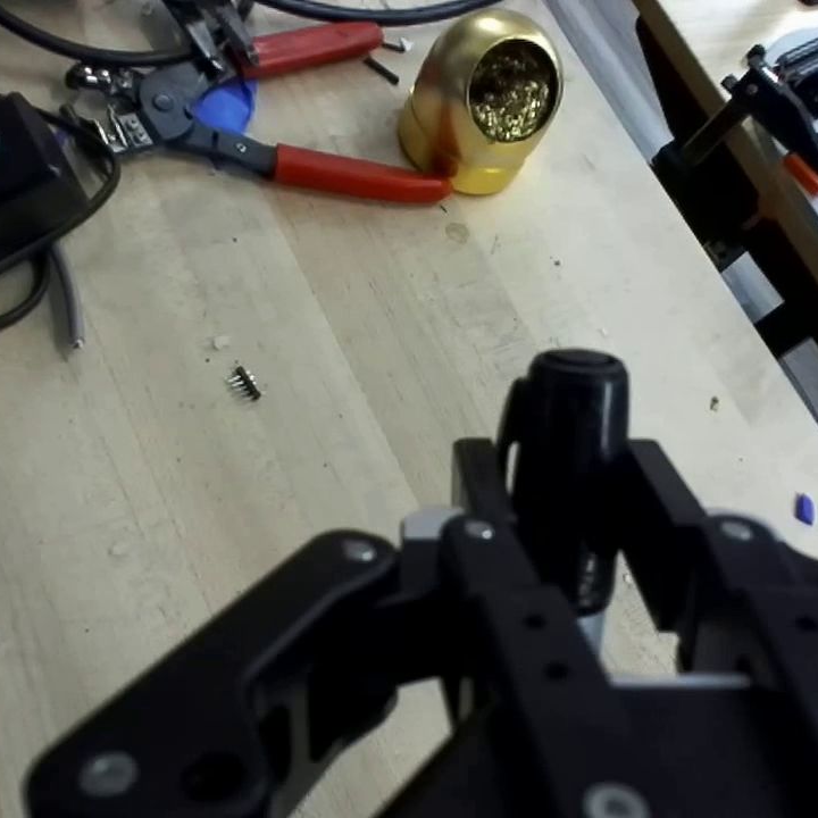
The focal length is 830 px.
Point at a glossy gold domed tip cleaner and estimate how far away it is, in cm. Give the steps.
Position in the image: (482, 103)
Edges: (423, 64), (542, 133)
Size in the image = sqrt((542 - 423)**2 + (133 - 64)**2) = 138 px
Real size ~ 6.3 cm
Distance from the camera = focal length * real size / size in the image = 830 * 6.3 / 138 = 37.9 cm
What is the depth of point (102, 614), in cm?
28.1
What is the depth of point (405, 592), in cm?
12.1
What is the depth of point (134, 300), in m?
0.33
